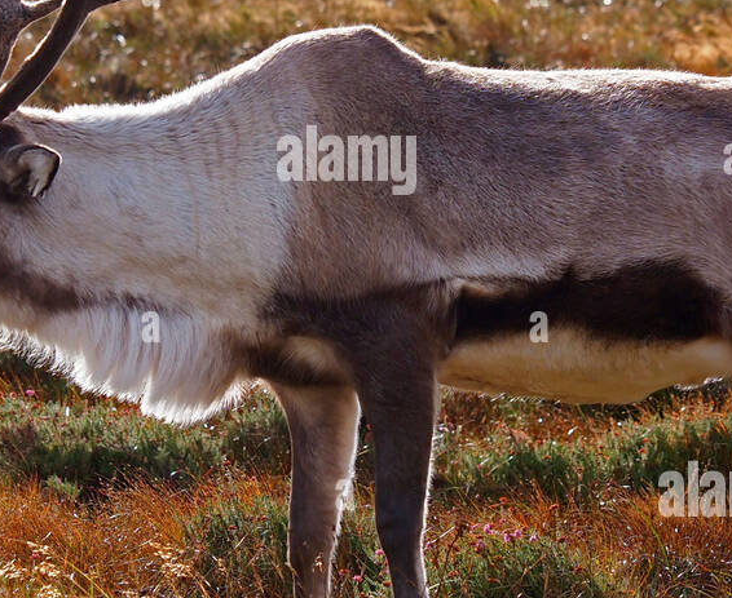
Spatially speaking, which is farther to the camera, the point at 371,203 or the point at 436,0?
the point at 436,0

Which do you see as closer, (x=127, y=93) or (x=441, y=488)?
(x=441, y=488)

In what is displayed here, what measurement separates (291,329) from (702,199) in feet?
4.33

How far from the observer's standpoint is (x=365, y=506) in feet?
20.5

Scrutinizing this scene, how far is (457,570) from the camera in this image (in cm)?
553

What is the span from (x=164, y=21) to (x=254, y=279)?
7358 millimetres

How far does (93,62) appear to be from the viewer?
11.1 metres

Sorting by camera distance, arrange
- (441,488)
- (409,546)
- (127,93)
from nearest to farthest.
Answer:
1. (409,546)
2. (441,488)
3. (127,93)

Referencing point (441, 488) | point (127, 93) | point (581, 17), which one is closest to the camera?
point (441, 488)

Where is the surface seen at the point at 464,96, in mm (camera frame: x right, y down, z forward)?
(319, -654, 5323)

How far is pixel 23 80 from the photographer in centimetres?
519

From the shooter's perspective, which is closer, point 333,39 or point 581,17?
point 333,39

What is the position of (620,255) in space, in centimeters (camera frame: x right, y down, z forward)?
(77, -13, 503)

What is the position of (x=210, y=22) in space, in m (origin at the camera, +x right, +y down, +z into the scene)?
(-1.12, -1.99, 11.86)

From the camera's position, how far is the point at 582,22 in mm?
12987

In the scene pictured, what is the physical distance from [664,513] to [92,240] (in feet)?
7.55

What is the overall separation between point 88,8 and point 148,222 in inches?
32.3

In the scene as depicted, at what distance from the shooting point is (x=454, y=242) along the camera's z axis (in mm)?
5067

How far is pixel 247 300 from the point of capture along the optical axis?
16.8 ft

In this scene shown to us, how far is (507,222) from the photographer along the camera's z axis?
508 cm

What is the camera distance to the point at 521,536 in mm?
5676

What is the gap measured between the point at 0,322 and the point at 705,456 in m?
2.86

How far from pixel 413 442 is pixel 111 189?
4.08 feet
